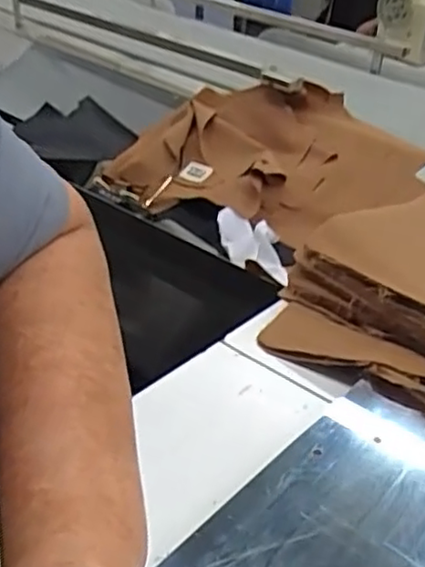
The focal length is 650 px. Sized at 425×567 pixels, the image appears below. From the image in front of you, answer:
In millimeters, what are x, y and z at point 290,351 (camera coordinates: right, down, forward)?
(76, 66, 631)

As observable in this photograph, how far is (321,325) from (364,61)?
1.24m

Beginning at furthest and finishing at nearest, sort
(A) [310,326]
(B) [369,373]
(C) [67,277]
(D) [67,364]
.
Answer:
1. (A) [310,326]
2. (B) [369,373]
3. (C) [67,277]
4. (D) [67,364]

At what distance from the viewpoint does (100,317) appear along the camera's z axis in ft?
1.12

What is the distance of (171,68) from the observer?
4.712 feet

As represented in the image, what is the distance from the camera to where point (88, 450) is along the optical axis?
271mm

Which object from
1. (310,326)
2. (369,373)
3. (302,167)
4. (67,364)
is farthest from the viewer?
(302,167)

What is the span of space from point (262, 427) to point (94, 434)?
0.33m

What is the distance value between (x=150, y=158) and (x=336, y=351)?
0.76 m

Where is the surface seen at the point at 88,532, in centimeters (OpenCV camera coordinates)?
(-4.5, 9.1, 23.9)

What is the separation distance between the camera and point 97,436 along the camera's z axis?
279 millimetres

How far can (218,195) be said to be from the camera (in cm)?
116.7

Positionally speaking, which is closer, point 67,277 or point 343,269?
point 67,277

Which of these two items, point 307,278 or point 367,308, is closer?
point 367,308

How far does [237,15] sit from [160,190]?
31.58 inches

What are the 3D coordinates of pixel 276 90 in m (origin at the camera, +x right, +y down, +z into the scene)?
(0.124, -0.362, 1.254)

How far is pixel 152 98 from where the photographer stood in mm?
1418

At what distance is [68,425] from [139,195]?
985 mm

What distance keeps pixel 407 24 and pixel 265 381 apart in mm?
1696

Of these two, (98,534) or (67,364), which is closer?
(98,534)

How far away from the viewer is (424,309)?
22.90 inches

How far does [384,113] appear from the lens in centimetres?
163.0

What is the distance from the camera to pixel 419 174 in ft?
3.67
